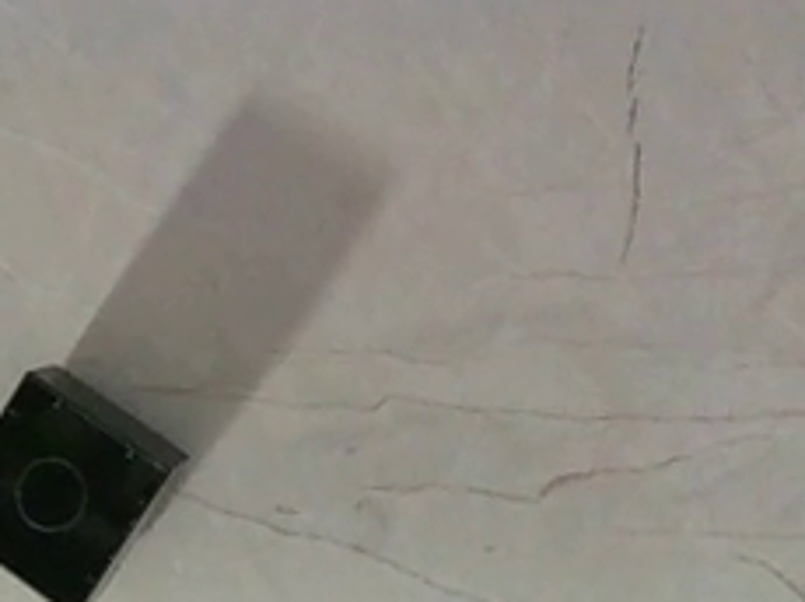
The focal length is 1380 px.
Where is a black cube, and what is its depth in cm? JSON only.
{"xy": [68, 477], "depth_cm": 24.6}
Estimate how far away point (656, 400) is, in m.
0.260
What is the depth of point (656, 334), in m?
0.261
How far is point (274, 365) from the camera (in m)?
0.267
